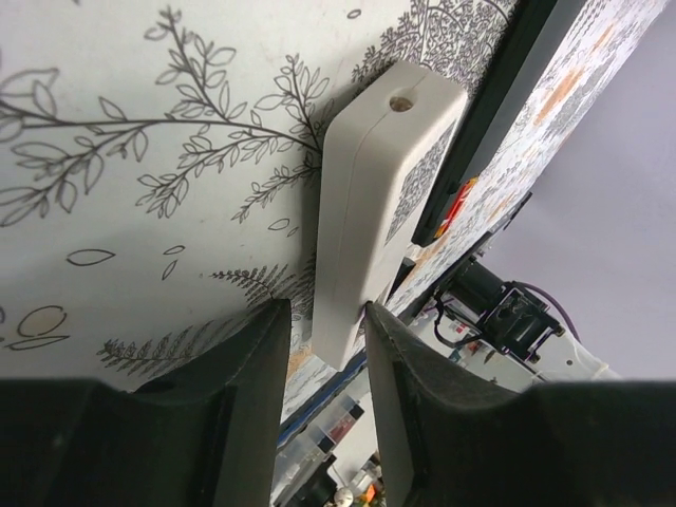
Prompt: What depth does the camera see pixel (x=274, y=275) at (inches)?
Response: about 5.1 in

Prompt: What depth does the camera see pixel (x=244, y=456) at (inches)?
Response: about 2.5 in

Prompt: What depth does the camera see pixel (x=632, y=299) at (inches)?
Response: about 28.8 in

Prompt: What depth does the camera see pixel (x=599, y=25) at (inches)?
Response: about 10.7 in

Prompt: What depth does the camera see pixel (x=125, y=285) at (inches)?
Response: about 3.2 in

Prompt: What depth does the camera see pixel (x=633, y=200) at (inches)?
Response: about 26.2 in

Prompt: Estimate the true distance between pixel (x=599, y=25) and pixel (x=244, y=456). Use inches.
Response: about 13.3 in

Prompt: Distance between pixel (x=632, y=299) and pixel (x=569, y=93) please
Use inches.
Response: about 21.1 in

